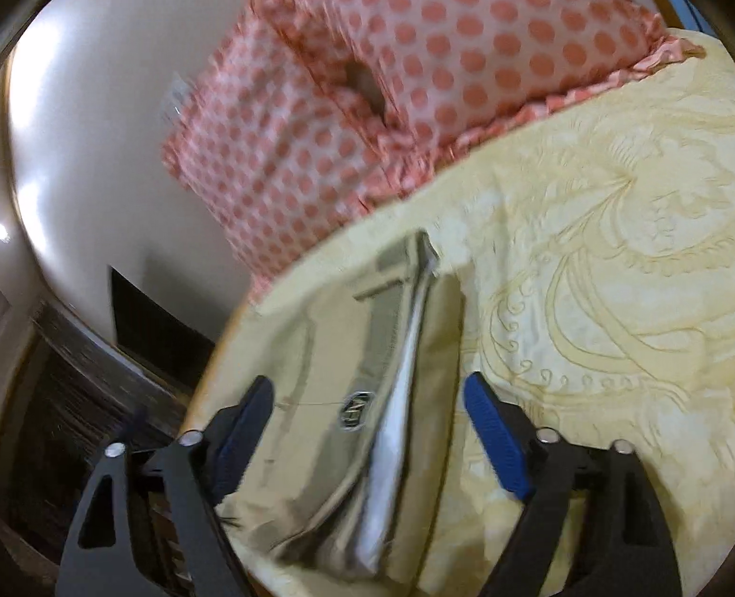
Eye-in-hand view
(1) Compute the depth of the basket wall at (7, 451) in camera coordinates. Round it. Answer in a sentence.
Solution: I don't see the basket wall anywhere in the frame.
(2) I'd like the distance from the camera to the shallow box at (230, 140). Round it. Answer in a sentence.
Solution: I can't tell, because I don't see any shallow box.
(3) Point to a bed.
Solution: (606, 276)
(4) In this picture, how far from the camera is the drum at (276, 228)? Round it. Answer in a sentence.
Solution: I can't see the drum here.
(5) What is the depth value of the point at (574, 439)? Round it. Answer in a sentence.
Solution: It's about 3 inches away.
